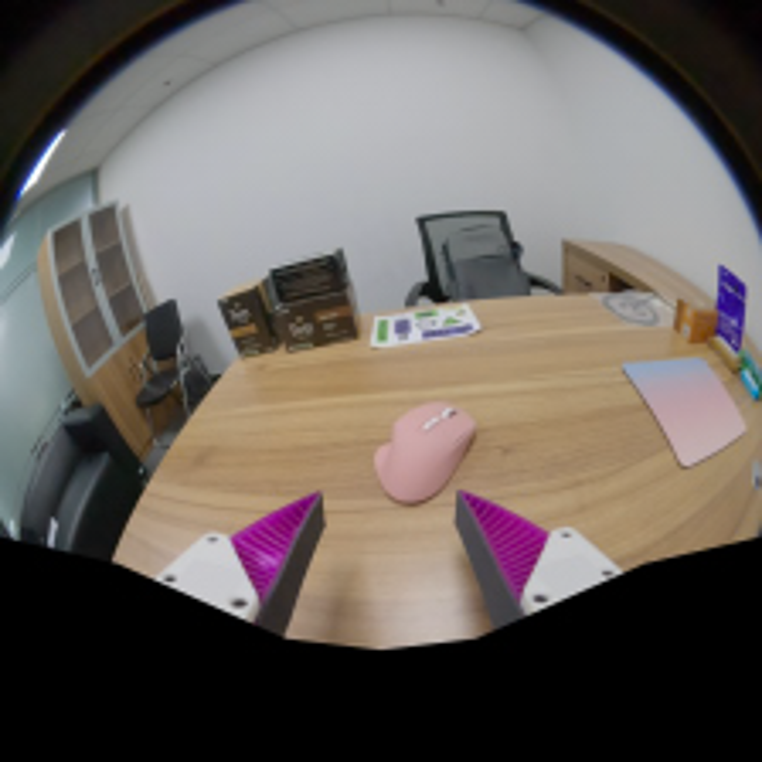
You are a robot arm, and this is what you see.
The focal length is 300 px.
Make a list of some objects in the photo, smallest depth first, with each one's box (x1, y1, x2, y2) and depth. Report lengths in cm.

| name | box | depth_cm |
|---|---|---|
| pink computer mouse | [374, 401, 476, 503] | 27.2 |
| dark brown box | [272, 282, 361, 354] | 53.3 |
| dark brown box | [218, 282, 279, 357] | 54.0 |
| white printed booklet | [371, 303, 480, 347] | 55.5 |
| black office chair | [405, 211, 561, 306] | 107.7 |
| black office chair | [136, 299, 204, 446] | 165.0 |

